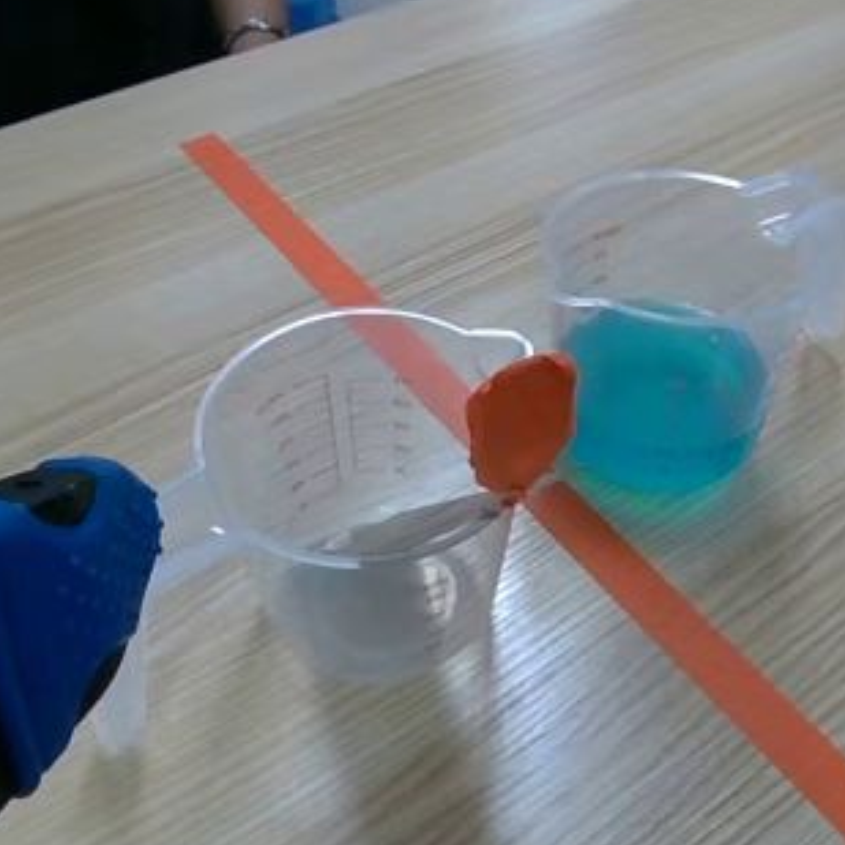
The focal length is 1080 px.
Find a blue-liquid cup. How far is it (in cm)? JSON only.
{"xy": [690, 274], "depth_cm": 40.4}
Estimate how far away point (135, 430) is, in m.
0.41
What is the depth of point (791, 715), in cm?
33.9
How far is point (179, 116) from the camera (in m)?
0.55
